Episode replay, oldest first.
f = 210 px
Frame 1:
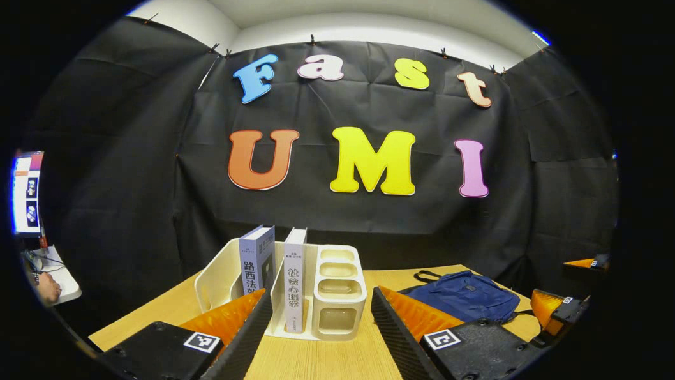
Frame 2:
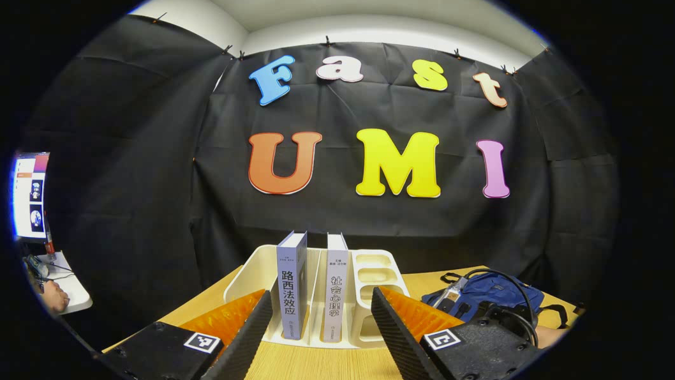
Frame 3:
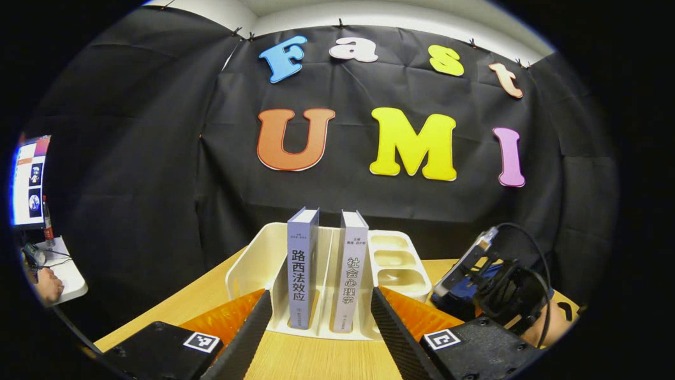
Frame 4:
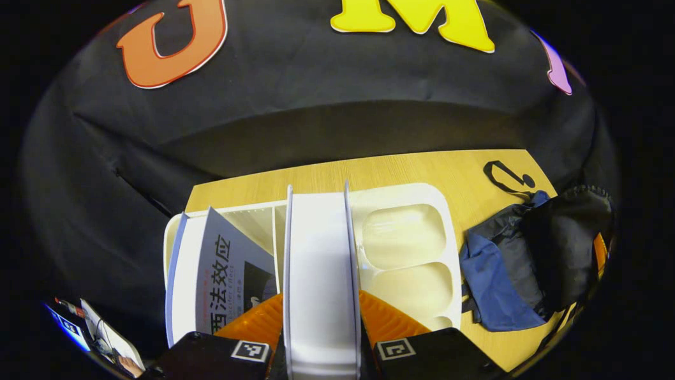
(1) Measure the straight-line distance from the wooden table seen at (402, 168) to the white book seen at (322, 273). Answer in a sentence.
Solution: I'd say 40.8 cm.
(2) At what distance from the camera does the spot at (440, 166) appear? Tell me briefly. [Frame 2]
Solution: About 77.1 cm.
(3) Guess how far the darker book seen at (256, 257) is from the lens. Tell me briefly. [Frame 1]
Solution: Close to 31.5 cm.
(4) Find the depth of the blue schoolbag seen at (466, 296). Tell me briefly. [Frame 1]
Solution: Roughly 39.5 cm.
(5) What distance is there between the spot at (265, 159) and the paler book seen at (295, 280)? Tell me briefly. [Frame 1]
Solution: About 59.6 cm apart.
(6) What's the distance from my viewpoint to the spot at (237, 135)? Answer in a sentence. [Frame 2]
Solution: The spot at (237, 135) sits about 77.6 cm away.
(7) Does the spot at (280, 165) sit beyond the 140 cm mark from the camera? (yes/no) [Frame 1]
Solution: no
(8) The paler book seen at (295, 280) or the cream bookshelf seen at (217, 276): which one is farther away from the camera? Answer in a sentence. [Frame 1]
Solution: It's the cream bookshelf.
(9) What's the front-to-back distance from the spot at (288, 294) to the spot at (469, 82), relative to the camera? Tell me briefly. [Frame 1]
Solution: Roughly 45.9 cm farther from the camera.
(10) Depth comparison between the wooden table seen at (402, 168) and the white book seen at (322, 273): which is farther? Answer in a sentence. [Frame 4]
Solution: I'd go with the wooden table.
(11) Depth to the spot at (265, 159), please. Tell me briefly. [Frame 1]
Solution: Depth: 77.2 cm.
